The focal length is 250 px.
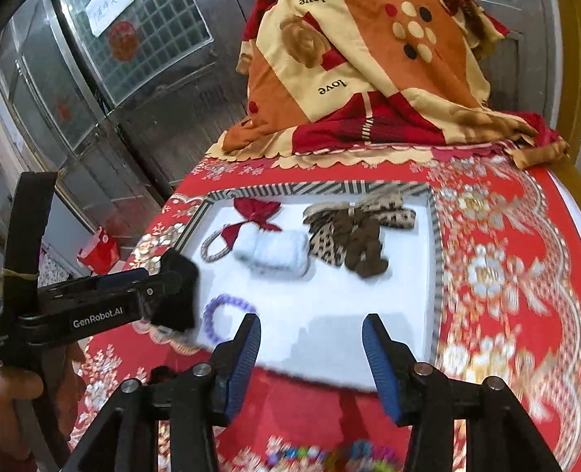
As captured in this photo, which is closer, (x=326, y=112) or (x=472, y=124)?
(x=472, y=124)

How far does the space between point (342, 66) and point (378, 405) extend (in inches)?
21.81

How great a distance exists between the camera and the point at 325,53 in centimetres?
42.1

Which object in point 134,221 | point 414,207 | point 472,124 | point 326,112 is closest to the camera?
point 414,207

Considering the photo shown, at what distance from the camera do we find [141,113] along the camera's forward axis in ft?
2.83

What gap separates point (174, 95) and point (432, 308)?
39.00 inches

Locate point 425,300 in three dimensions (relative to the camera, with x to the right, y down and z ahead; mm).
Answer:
(127, 60, 211)

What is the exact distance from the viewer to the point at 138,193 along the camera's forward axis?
1215 millimetres

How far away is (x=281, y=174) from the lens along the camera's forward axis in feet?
1.42

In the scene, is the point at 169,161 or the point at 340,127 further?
the point at 169,161

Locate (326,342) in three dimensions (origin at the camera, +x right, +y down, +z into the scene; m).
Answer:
(0.032, 0.098, 0.218)

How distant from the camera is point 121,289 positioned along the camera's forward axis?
0.435ft

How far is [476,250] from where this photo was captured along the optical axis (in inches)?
8.84

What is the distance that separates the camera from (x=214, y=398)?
0.211 feet

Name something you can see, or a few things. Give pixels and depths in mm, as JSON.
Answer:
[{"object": "tray", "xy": [346, 306], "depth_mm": 236}]

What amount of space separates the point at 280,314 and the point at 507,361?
9.14 inches

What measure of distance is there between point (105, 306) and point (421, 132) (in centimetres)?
47.3

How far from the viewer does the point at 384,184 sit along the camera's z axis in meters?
0.29
